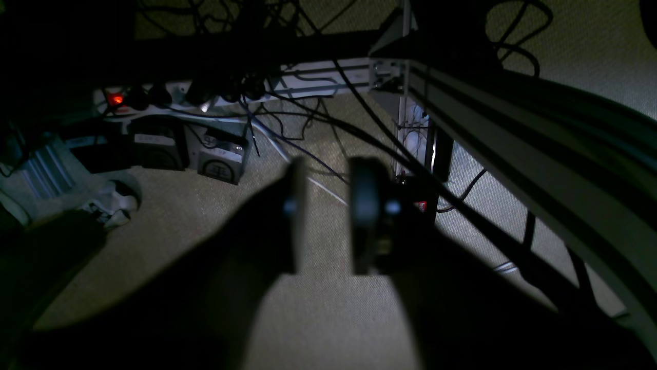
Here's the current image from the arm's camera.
Where along the depth axis is the point at (291, 329), counting from the camera? In mm, please. No need to be exact. Format: JSON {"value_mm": 1009}
So how far away from us is the carpet at (317, 308) in this picture? In mm, please. No need to be exact. Format: JSON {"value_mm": 956}
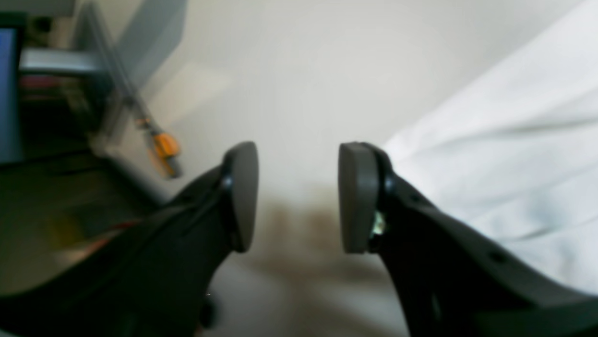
Where along the depth axis is the cloth at (510, 140), counting from the camera? In mm, please. No need to be exact. Format: JSON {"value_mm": 149}
So how far away from us is the point at (507, 97) in this picture? In mm, please. No need to be exact. Format: JSON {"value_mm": 145}
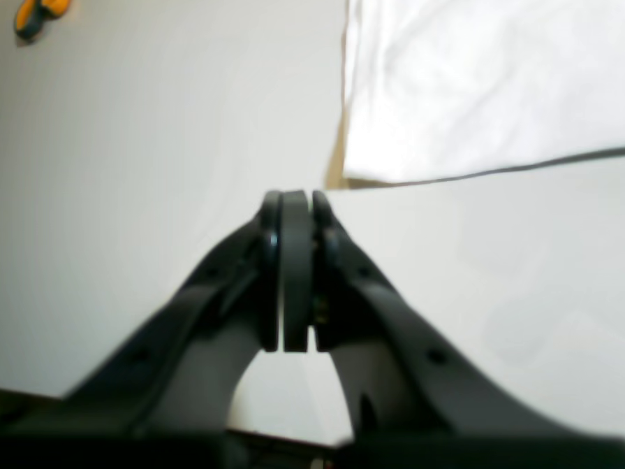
Where along the depth axis is the point at (612, 70), counting from the camera? In mm, please. No need to be exact. Format: JSON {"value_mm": 173}
So how far away from us is the point at (215, 31) in this picture? In mm, please. No need to be exact. Format: JSON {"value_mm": 290}
